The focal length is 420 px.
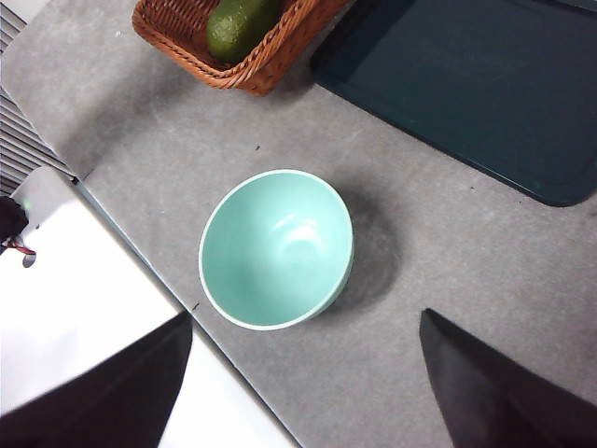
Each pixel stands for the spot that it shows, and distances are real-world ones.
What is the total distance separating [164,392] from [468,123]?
308mm

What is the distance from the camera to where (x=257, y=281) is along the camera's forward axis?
1.139 feet

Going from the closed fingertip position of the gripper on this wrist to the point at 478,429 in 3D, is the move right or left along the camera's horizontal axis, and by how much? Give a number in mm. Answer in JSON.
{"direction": "right", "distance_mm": 36}

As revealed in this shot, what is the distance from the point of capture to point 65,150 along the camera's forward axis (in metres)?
0.51

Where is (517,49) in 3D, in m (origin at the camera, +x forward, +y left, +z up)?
(0.341, -0.171, 0.140)

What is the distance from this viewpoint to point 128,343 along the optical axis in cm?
38.2

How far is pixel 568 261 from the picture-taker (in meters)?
0.28

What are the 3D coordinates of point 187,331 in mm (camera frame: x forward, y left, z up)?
(119, 33, -31)

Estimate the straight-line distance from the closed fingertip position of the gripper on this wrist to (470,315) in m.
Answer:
0.20

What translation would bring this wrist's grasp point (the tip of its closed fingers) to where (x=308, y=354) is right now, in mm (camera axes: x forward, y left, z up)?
(200, -1, -71)

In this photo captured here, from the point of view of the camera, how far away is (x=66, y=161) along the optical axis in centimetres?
49.9

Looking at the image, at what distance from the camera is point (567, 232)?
0.942ft

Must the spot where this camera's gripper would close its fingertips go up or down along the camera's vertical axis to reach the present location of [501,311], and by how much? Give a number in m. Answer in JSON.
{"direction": "down", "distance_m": 0.030}

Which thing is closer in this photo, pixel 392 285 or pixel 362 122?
pixel 392 285

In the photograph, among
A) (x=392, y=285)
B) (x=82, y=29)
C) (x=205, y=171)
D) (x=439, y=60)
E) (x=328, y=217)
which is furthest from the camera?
(x=82, y=29)

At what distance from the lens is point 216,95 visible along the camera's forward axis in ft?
1.48

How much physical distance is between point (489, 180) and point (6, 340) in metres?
0.49

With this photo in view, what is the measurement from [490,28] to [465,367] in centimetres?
35.0

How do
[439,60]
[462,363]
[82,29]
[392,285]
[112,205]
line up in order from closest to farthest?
[462,363] → [392,285] → [439,60] → [112,205] → [82,29]

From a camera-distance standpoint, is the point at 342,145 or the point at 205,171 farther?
the point at 205,171

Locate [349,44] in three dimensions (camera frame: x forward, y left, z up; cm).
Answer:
(40.6, -4.2, 17.2)

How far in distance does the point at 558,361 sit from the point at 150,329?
0.32 meters

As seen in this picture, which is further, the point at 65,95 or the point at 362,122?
the point at 65,95

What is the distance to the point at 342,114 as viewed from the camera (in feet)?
1.26

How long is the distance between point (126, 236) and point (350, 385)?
268mm

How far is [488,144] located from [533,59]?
0.08 meters

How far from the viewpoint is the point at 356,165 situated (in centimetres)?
36.3
